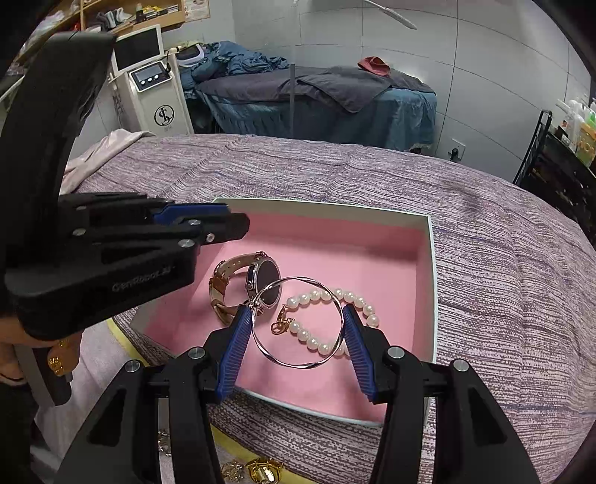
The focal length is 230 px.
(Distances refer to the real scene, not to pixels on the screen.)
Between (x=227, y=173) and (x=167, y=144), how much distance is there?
28.4cm

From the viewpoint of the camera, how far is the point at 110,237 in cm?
6.8

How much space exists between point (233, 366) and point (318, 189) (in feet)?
0.75

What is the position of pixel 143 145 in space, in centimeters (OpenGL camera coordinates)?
(-42.5, 29.0, -47.4)

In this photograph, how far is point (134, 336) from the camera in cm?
16.8

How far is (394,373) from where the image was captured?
65mm

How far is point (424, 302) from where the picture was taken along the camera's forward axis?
13.3 cm

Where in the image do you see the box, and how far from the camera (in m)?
(430,261), 0.133 m

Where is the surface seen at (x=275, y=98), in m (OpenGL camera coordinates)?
(-0.091, 0.619, -0.778)

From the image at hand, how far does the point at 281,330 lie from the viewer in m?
0.17

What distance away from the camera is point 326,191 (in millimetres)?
264

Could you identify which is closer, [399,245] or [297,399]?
[297,399]

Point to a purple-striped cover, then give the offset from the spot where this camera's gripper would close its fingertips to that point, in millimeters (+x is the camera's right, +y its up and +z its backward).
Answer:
(484, 261), offset (179, 26, -37)

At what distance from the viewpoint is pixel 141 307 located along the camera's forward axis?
140mm

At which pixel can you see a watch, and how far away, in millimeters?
[260, 279], 163 millimeters

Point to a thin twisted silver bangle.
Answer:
(298, 323)

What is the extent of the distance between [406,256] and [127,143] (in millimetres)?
759

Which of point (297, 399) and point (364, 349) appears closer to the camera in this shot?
point (364, 349)

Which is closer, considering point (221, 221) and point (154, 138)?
point (221, 221)

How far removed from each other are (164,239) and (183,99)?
4.799 feet

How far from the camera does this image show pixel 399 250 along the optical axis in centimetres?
18.5

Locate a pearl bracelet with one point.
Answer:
(327, 320)
